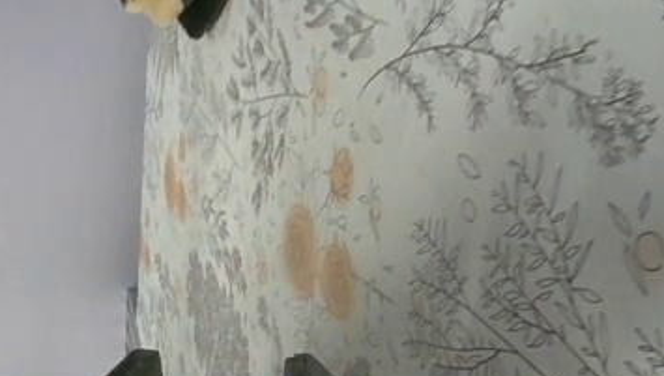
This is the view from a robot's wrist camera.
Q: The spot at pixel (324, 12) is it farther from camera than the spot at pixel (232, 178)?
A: no
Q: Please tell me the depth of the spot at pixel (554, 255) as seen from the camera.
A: 18.4 cm from the camera.
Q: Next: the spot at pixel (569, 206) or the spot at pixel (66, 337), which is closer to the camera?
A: The spot at pixel (569, 206), it seems.
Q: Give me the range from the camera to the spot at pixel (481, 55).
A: The camera is 20.9 cm from the spot at pixel (481, 55).
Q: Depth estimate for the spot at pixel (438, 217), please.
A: I'd estimate 22.9 cm.
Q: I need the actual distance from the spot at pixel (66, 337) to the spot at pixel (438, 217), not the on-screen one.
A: roughly 69.7 cm
